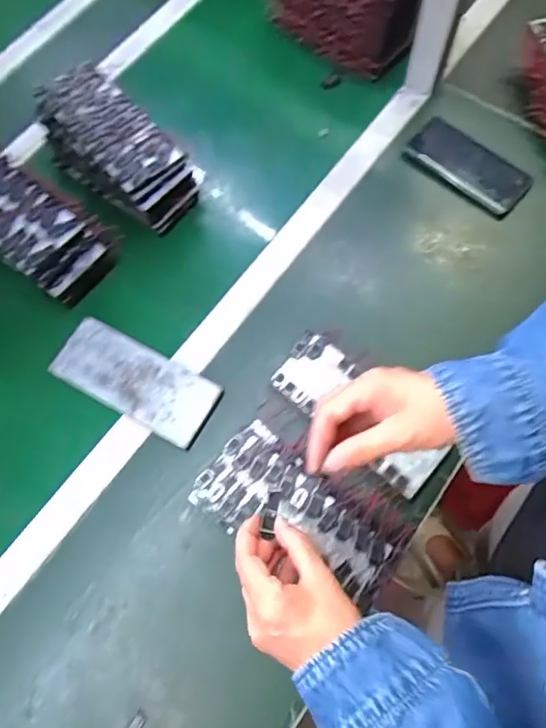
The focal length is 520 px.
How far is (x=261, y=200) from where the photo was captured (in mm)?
821

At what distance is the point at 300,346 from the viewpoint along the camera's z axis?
2.000ft

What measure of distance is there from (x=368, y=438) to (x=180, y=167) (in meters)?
0.412

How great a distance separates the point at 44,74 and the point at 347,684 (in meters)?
1.170

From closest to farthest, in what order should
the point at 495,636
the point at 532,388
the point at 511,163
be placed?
the point at 532,388 < the point at 495,636 < the point at 511,163

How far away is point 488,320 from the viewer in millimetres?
722

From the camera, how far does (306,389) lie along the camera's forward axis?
586 mm

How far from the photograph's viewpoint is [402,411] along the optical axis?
36.4 cm

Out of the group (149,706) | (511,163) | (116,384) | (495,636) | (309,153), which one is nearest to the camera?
(495,636)

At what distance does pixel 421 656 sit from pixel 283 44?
76.2 cm

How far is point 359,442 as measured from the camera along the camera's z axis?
0.375 metres

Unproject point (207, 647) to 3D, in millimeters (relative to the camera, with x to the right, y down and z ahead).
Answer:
(-65, 281, 516)

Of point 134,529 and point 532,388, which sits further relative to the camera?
point 134,529

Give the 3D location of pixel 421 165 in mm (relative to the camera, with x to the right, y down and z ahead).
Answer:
(197, -263, 689)

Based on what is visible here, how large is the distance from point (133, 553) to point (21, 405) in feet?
0.967

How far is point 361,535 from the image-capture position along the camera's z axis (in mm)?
503

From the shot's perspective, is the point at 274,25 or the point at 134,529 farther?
the point at 274,25

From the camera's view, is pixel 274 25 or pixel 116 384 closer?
pixel 116 384

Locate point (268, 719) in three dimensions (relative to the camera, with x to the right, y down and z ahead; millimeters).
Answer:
(-4, 338, 494)

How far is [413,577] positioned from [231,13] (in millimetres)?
1125

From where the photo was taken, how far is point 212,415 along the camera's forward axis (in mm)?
596

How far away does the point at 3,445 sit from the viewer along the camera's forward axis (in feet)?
2.297

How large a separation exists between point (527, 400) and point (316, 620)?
0.206 meters
